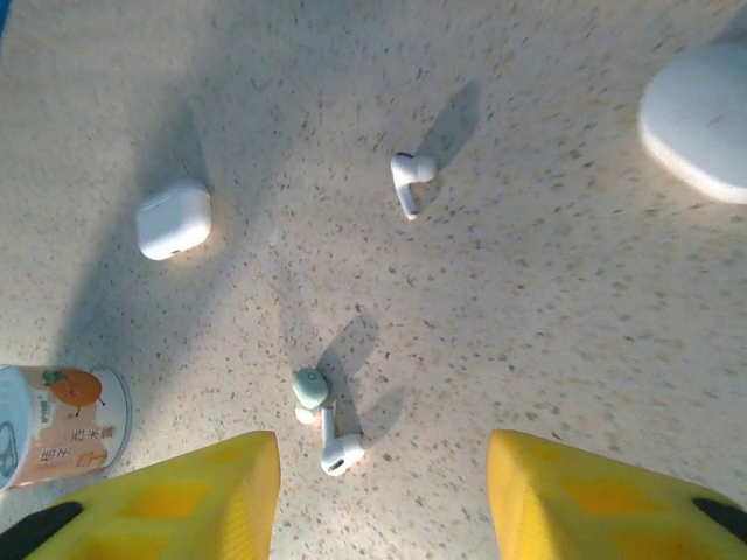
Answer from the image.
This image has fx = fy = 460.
Sorting detections by x descending, would the closed white case at (173, 217) come after or before an object sitting exactly at the image centre? -> after
If we cropped this photo down to only its right half, would the closed white case at (173, 217) still be in it? -> no
